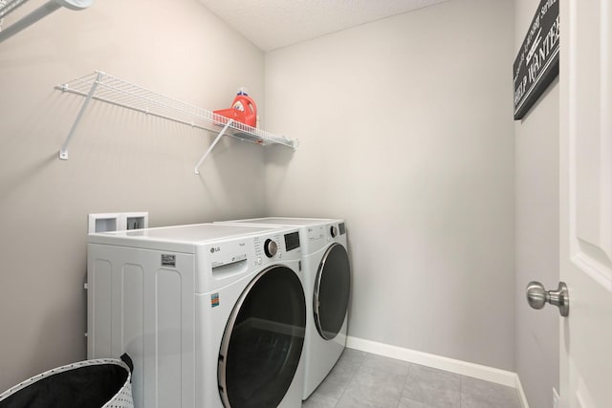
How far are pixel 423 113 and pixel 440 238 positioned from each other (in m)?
0.88

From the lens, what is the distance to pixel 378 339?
2.07 m

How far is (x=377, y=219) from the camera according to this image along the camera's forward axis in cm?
207

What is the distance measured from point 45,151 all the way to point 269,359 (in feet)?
4.23

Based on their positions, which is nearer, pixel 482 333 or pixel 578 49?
pixel 578 49

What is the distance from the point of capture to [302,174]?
2.36 metres

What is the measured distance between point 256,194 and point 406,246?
1.30 metres

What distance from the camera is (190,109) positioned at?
1.76 m

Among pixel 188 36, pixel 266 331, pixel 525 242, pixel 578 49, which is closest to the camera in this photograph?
pixel 578 49

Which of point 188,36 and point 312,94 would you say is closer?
point 188,36

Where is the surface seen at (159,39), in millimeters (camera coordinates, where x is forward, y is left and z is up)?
(1578, 849, 952)

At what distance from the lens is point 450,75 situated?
1832 mm

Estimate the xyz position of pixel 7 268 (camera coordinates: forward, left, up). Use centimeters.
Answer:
(103, 113, -25)

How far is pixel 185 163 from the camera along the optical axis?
1.74 m

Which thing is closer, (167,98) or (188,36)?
(167,98)

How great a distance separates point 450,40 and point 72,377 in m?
2.68

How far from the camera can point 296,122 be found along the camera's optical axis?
7.80 ft

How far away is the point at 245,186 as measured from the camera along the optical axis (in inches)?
89.1

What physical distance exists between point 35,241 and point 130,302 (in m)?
0.48

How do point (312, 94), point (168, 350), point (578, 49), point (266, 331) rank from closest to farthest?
point (578, 49) → point (168, 350) → point (266, 331) → point (312, 94)

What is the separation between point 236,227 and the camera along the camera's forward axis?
1471mm

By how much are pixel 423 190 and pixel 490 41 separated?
1.01 metres

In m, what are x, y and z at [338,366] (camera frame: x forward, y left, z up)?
(1.90, -0.23, -1.13)
